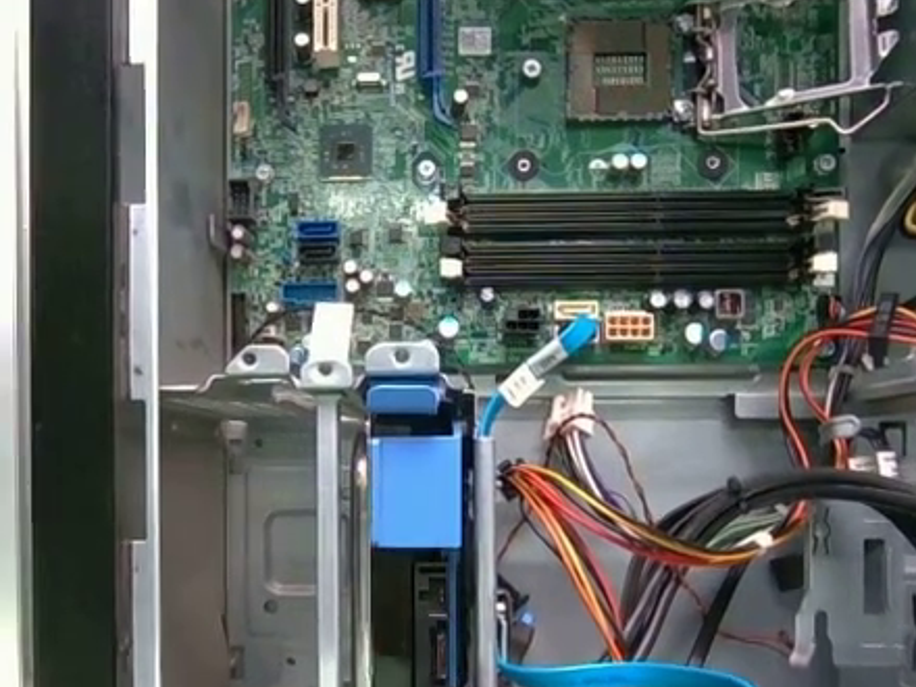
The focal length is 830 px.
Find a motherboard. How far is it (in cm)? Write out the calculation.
Position in the image: (471, 155)
Edges: (232, 163), (842, 163)
Size in the image = 842 - 232 = 610 px
True size ≈ 24.7 cm
Distance from the camera = focal length * true size / size in the image = 830 * 24.7 / 610 = 33.6 cm
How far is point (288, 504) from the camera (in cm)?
35.5
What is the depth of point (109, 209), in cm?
18.3
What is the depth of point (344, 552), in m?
0.205
